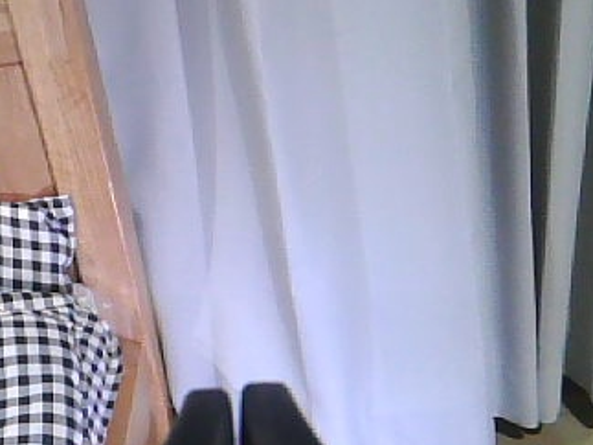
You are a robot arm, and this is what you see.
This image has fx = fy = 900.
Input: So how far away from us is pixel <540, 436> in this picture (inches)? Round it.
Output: 56 in.
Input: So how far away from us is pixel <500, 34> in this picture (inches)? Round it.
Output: 43 in.
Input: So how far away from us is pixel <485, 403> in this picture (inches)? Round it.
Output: 46 in.
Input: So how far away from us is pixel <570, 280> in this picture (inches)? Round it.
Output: 50 in.
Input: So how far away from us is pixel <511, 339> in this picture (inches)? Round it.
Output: 51 in.
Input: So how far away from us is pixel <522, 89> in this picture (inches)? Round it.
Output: 44 in.
